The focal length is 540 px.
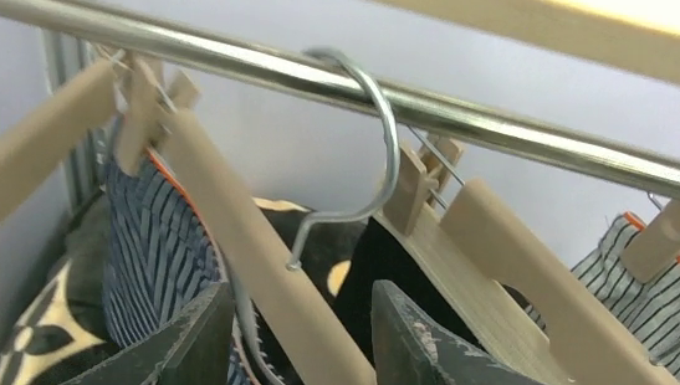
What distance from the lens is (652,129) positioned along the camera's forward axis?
56.0 centimetres

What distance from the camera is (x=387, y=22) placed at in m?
0.53

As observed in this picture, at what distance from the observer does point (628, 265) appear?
297 millimetres

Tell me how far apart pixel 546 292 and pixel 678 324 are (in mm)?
118

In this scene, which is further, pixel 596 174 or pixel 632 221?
pixel 632 221

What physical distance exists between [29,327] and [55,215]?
6.16 inches

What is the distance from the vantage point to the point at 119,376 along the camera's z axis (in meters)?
0.08

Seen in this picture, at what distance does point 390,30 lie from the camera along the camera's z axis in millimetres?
534

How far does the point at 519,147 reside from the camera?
0.456 feet

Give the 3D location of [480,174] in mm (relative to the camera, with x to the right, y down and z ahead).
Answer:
(157, -19, 617)

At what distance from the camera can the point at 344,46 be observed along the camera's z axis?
545 millimetres

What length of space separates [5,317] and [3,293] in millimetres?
32

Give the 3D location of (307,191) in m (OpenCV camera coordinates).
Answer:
(-0.041, 0.000, 0.663)

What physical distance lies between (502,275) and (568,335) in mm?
33

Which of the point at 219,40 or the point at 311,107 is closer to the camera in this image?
the point at 219,40

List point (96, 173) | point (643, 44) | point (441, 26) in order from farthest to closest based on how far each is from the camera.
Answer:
point (96, 173)
point (441, 26)
point (643, 44)

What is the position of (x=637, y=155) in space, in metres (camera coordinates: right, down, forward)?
(0.074, -0.009, 0.139)

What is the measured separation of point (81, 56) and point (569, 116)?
49.5cm

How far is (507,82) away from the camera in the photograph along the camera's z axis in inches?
21.61

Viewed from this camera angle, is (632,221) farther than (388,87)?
Yes

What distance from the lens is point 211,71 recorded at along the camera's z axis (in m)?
0.14

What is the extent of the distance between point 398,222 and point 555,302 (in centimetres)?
8.1

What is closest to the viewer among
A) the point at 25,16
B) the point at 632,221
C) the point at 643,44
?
the point at 643,44
